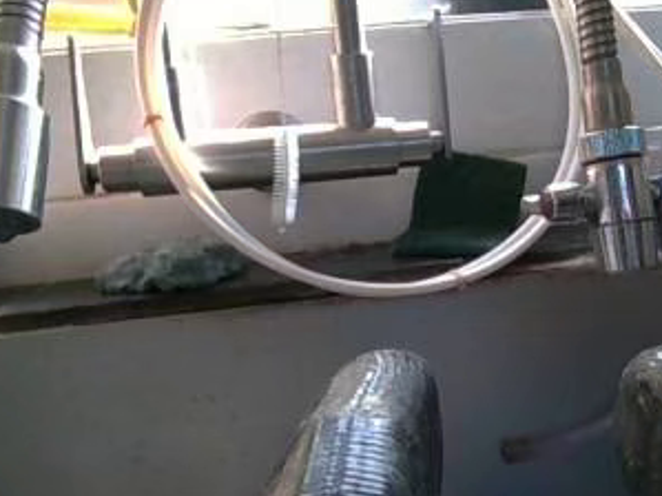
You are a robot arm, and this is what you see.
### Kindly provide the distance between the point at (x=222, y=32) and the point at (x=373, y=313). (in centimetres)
It's about 17.0 centimeters.

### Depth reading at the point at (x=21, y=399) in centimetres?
Estimated at 48.4 centimeters.

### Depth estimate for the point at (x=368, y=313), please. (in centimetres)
Approximately 48.1 centimeters.

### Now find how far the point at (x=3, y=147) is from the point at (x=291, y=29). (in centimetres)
Somewhere around 25.9 centimeters.

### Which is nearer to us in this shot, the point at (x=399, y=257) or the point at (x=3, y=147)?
The nearer one is the point at (x=3, y=147).

